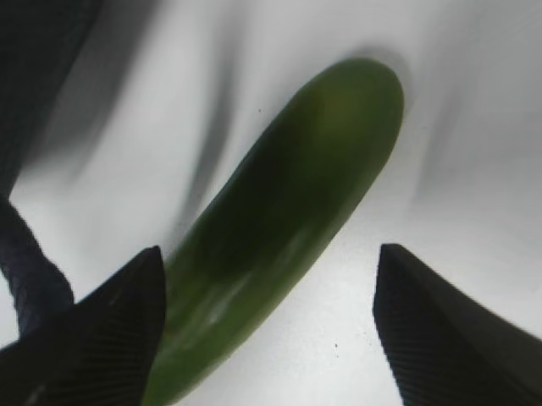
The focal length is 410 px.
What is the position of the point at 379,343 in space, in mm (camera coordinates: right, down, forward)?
(43, 63, 170)

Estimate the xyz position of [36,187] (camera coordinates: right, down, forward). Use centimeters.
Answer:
(-12.6, 0.0, 22.4)

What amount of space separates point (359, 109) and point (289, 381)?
0.406 ft

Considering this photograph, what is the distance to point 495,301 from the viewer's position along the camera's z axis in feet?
0.501

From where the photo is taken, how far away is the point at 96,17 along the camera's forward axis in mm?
192

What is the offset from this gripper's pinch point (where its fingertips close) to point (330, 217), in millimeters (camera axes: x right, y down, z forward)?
(21, -15, 23)

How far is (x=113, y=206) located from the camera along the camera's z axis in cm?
20.8

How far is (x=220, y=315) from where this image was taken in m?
0.141

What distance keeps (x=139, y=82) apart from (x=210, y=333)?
0.118 metres

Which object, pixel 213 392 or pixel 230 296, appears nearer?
pixel 230 296

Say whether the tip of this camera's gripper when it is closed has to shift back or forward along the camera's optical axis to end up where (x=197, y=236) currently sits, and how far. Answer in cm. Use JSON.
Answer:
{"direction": "forward", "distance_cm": 2.8}

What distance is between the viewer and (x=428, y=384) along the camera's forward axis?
0.088 metres

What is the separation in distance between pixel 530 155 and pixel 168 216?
150mm

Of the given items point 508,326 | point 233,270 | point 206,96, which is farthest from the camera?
point 206,96

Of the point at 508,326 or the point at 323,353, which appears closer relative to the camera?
the point at 508,326

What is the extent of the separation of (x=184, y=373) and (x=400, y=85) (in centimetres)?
12.8

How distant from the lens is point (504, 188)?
0.147 meters

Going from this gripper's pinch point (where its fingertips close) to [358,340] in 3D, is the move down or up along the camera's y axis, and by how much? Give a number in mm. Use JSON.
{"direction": "down", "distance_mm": 38}

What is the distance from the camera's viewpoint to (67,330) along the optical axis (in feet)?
0.251

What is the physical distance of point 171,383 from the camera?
0.143 metres

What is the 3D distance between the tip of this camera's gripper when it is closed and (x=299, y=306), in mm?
66

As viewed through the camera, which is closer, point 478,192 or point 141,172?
point 478,192

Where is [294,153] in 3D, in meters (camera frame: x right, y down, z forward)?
(0.007, -0.012, 0.141)

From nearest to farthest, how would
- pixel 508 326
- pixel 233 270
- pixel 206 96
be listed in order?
pixel 508 326 < pixel 233 270 < pixel 206 96

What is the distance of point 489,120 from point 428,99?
2.2 cm

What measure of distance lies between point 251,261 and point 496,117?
98mm

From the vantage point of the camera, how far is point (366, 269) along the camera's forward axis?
0.550 feet
